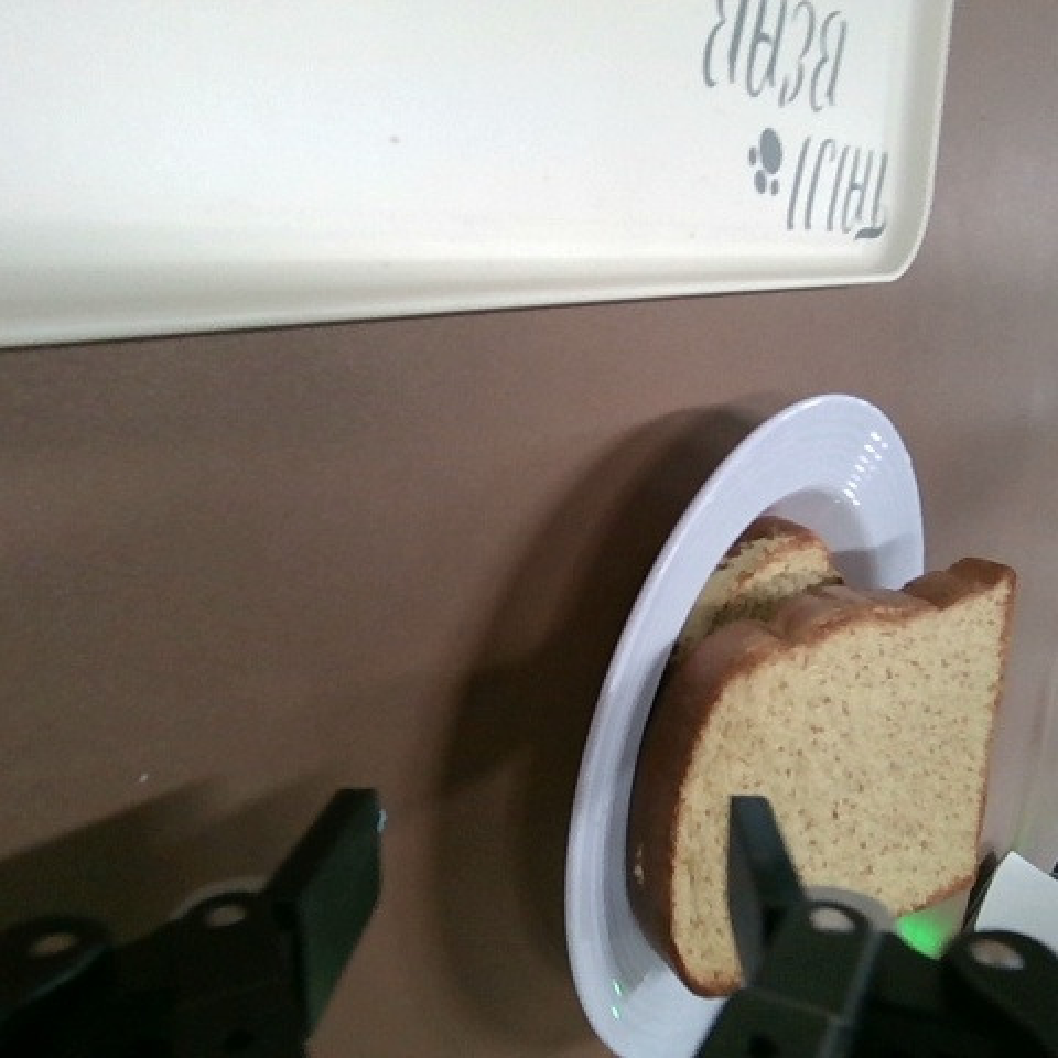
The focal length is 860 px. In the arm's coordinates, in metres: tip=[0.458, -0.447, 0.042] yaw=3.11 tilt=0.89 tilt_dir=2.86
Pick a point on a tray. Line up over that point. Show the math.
Tray: at (142, 166)
Spot straight below the gripper: (393, 774)
Error right in the image ≈ -0.038 m
Error up in the image ≈ 0.125 m
Image right, in the arm's axes = (cos(yaw), sin(yaw)) = (cos(3.11), sin(3.11)) = (-1.000, 0.032)
Image up, in the arm's axes = (-sin(yaw), cos(yaw)) = (-0.032, -1.000)
Move = error right × image right + error up × image up = -0.038 × (-1.000, 0.032) + 0.125 × (-0.032, -1.000) = (0.034, -0.126) m
Target = tip + move = (0.458, -0.447) + (0.034, -0.126) = (0.492, -0.573) m
Length of the move = √(0.034² + (-0.126)²) = 0.131 m
Lined up to begin with (within 0.02 m)? 0.131 ≥ 0.02, so no
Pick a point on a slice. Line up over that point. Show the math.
Slice: at (847, 706)
Spot straight below the gripper: (393, 774)
Error right in the image ≈ 0.105 m
Error up in the image ≈ -0.006 m (measured in the arm's xy plane; from this camera angle, the point appears above the landing spot)
Image right, in the arm's axes = (cos(yaw), sin(yaw)) = (cos(3.11), sin(3.11)) = (-1.000, 0.032)
Image up, in the arm's axes = (-sin(yaw), cos(yaw)) = (-0.032, -1.000)
Move = error right × image right + error up × image up = 0.105 × (-1.000, 0.032) + (-0.006) × (-0.032, -1.000) = (-0.105, 0.009) m
Target = tip + move = (0.458, -0.447) + (-0.105, 0.009) = (0.353, -0.438) m
Length of the move = √((-0.105)² + 0.009²) = 0.105 m
Lined up to begin with (within 0.02 m)? 0.105 ≥ 0.02, so no
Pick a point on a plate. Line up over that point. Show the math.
Plate: at (827, 463)
Spot straight below the gripper: (393, 774)
Error right in the image ≈ 0.148 m
Error up in the image ≈ 0.052 m
Image right, in the arm's axes = (cos(yaw), sin(yaw)) = (cos(3.11), sin(3.11)) = (-1.000, 0.032)
Image up, in the arm's axes = (-sin(yaw), cos(yaw)) = (-0.032, -1.000)
Move = error right × image right + error up × image up = 0.148 × (-1.000, 0.032) + 0.052 × (-0.032, -1.000) = (-0.150, -0.047) m
Target = tip + move = (0.458, -0.447) + (-0.150, -0.047) = (0.308, -0.494) m
Length of the move = √((-0.150)² + (-0.047)²) = 0.157 m
Lined up to begin with (within 0.02 m)? 0.157 ≥ 0.02, so no
